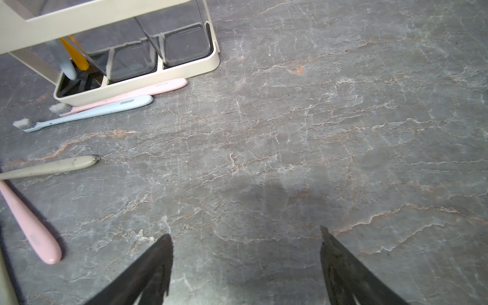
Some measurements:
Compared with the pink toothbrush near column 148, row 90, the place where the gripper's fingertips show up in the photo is lower.
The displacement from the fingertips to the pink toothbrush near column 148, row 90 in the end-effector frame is 5 inches to the left, 2 inches up and 7 inches forward.
